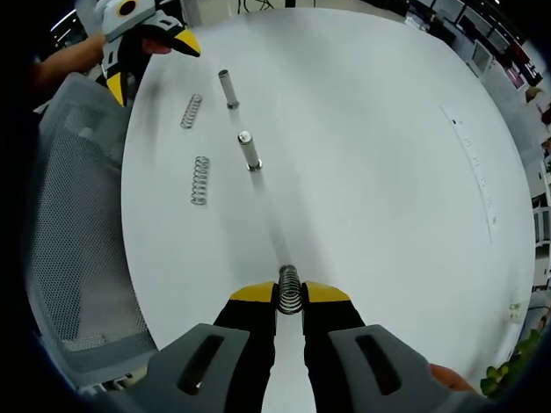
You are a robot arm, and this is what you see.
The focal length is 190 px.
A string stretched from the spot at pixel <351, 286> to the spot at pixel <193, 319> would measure 171 millimeters.
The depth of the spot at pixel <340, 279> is 167 millimeters.
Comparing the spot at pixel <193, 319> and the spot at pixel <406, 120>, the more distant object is the spot at pixel <406, 120>.
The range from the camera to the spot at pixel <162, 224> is 186 millimeters.
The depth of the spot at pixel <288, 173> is 192 millimeters.
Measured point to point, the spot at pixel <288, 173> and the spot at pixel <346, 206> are 69 millimeters apart.
